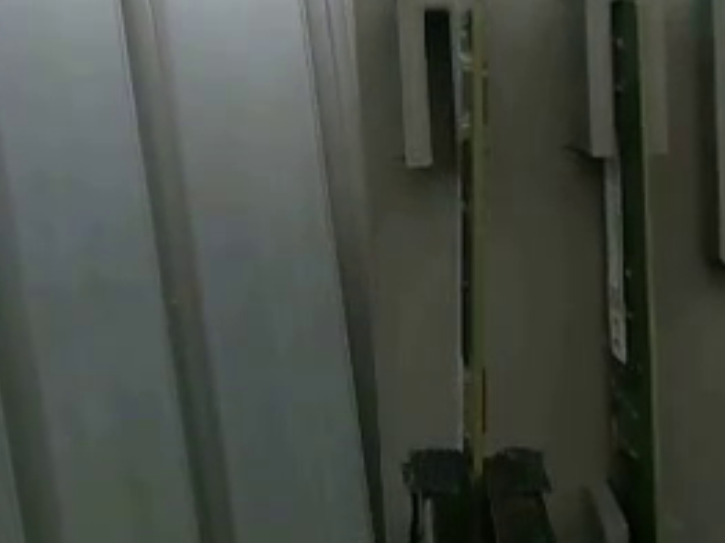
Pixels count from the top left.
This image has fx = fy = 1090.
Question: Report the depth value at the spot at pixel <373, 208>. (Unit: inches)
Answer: 9.2 inches.

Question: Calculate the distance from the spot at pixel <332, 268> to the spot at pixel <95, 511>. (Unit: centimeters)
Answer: It's about 7.8 centimeters.

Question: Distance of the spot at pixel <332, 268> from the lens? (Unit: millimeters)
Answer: 245 millimeters.

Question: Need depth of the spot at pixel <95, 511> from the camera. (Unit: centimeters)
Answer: It's 25.9 centimeters away.

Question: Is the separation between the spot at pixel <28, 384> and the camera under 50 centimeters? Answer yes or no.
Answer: Yes.

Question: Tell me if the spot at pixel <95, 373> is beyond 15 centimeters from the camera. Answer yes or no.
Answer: Yes.

